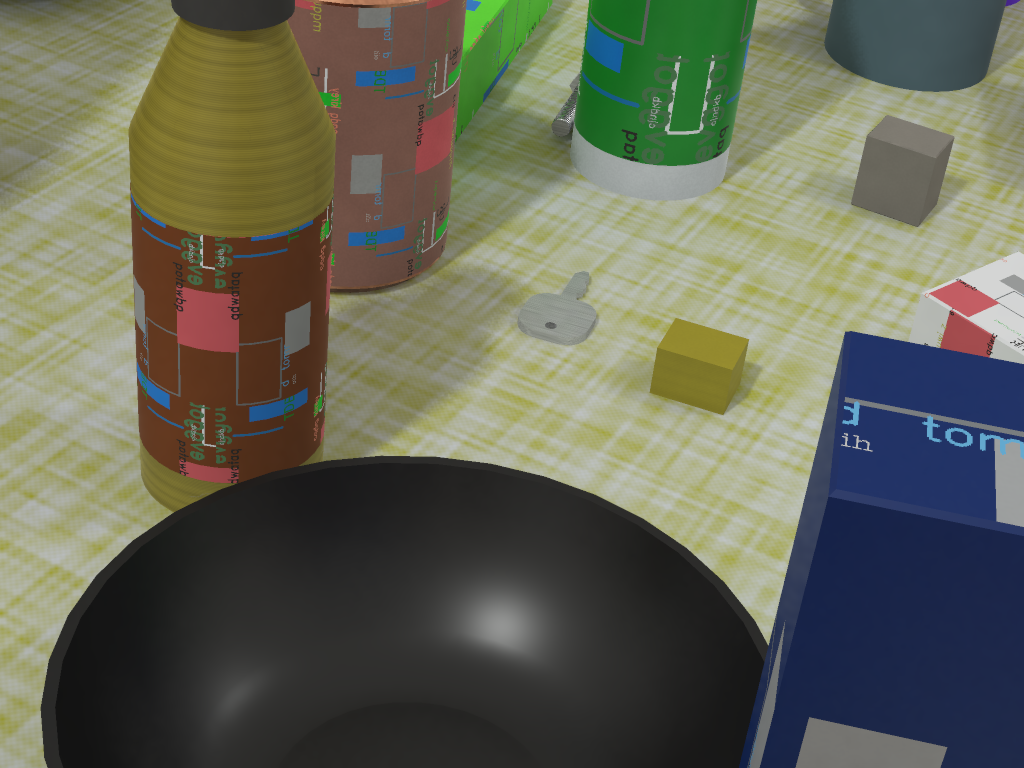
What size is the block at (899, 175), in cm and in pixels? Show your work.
Actual size ≈ 3.6 cm
Edge pixels: (887, 216), (916, 124)
Apparent size = √((916 - 887)² + (216 - 124)²) = 96 px
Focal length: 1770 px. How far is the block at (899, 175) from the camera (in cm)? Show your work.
Depth = focal length · actual size / apparent size = 1770 · 3.6 / 96 = 66.4 cm
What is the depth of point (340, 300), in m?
0.594
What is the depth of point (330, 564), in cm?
45.1
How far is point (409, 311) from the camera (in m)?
0.592
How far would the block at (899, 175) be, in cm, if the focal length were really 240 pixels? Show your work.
Depth = focal length · actual size / apparent size = 240 · 3.6 / 96 = 9.0 cm
